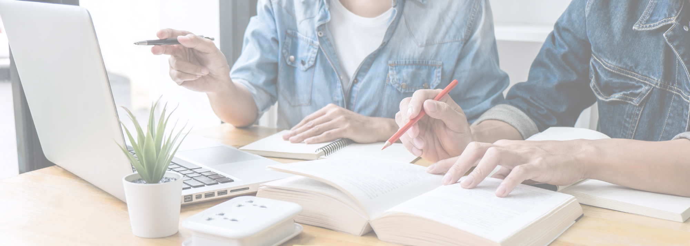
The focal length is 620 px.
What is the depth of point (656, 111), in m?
1.031
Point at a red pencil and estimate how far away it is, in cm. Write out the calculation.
Position in the image: (418, 116)
Endpoints: (381, 149), (456, 80)
Size in pixels = √((456 - 381)² + (149 - 80)²) = 102 px
Actual size ≈ 14.0 cm
Depth = focal length · actual size / size in pixels = 620 · 14.0 / 102 = 85.1 cm
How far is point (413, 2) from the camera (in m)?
1.252
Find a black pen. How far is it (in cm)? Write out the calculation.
Position in the image: (163, 41)
Endpoints: (134, 43), (214, 39)
Size in pixels = √((214 - 134)² + (43 - 39)²) = 80 px
Actual size ≈ 12.0 cm
Depth = focal length · actual size / size in pixels = 620 · 12.0 / 80 = 93.0 cm
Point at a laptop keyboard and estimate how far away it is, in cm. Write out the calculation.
Position in the image: (194, 175)
Endpoints: (129, 150), (233, 181)
Size in pixels = √((233 - 129)² + (181 - 150)²) = 109 px
Actual size ≈ 14.1 cm
Depth = focal length · actual size / size in pixels = 620 · 14.1 / 109 = 80.2 cm
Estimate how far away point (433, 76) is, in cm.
125.1
